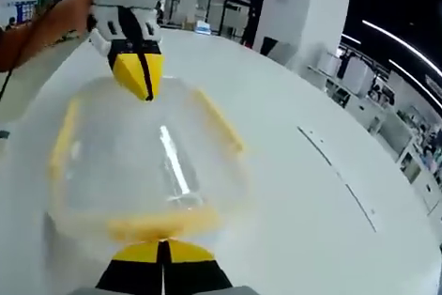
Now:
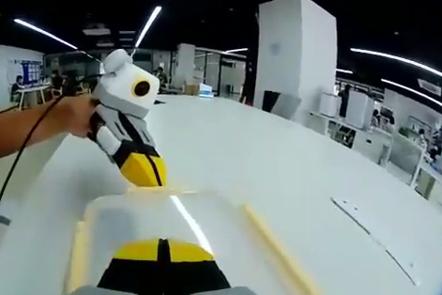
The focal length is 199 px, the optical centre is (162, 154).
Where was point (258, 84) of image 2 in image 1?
[259, 29]
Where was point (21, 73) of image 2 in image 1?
[14, 15]
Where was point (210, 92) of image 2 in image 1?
[208, 29]
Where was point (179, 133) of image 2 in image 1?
[169, 58]
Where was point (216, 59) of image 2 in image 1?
[220, 1]
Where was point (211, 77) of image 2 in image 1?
[214, 18]
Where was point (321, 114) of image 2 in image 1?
[319, 70]
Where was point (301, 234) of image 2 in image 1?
[262, 142]
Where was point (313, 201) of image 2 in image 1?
[282, 124]
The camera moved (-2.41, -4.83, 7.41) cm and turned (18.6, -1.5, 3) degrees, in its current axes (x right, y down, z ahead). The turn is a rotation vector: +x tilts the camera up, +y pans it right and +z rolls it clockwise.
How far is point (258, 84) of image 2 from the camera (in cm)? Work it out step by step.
Match in image 1: (259, 29)
Lens distortion: too large to triangulate
Depth by eye ≈ 305.3 cm
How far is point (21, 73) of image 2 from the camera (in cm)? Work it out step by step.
Match in image 1: (14, 15)
Lens distortion: too large to triangulate
Depth by eye ≈ 449.1 cm
